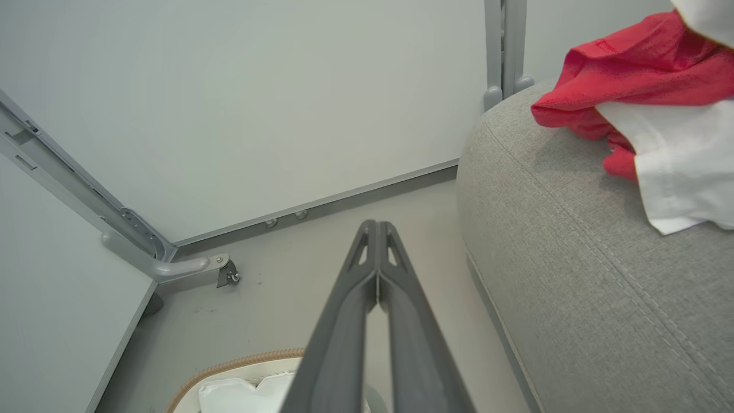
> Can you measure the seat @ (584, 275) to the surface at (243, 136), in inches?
About 25.3 inches
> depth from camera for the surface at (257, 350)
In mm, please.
About 584 millimeters
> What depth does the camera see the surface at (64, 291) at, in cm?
About 52.1 centimeters
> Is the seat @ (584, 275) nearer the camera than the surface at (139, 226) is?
Yes
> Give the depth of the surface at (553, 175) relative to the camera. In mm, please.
About 248 millimeters
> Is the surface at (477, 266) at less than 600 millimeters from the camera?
Yes
